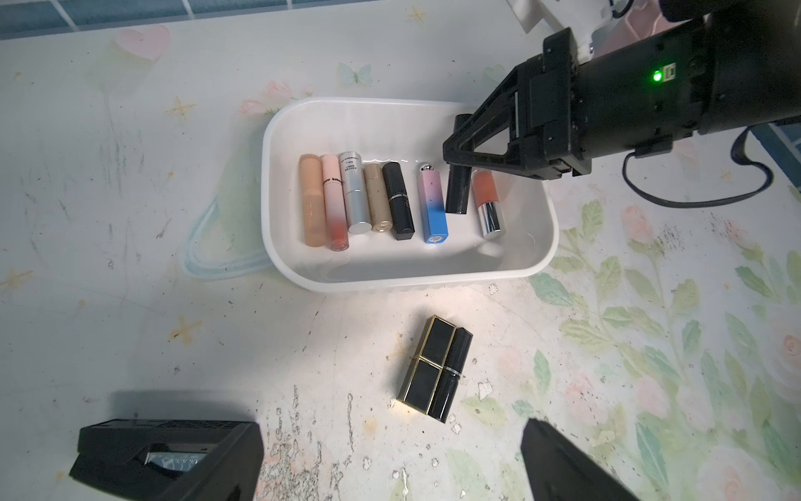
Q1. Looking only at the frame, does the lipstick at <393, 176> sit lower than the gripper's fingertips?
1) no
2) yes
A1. 1

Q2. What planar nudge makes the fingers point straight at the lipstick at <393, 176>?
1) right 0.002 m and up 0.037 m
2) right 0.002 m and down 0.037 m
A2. 1

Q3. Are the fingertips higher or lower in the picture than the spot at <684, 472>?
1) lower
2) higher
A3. 2

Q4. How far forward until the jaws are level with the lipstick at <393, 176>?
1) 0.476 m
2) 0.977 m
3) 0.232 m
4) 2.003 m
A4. 3

